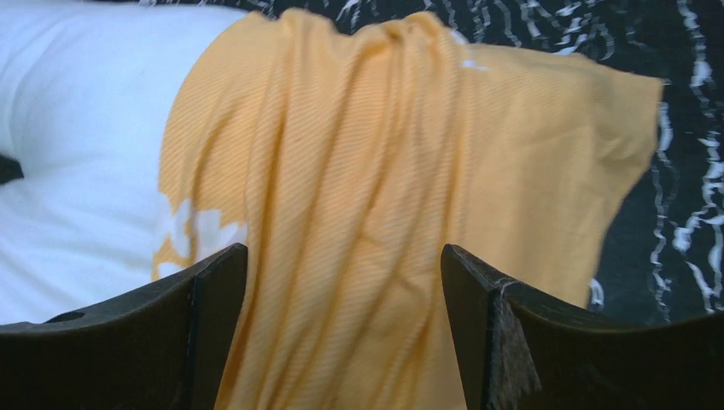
- Can you tell how far the point at (357, 136) is from the camera?
A: 179 mm B: 375 mm C: 785 mm D: 1647 mm
- A: 179 mm
- depth of the point at (217, 325)
A: 115 mm B: 173 mm C: 262 mm D: 396 mm
- A: 115 mm
- Which is farther away in this picture, the point at (199, 371) or the point at (544, 279)?
A: the point at (544, 279) B: the point at (199, 371)
- A: the point at (544, 279)
- What is the distance between the camera and the point at (218, 364)?
A: 256 mm B: 116 mm
- B: 116 mm
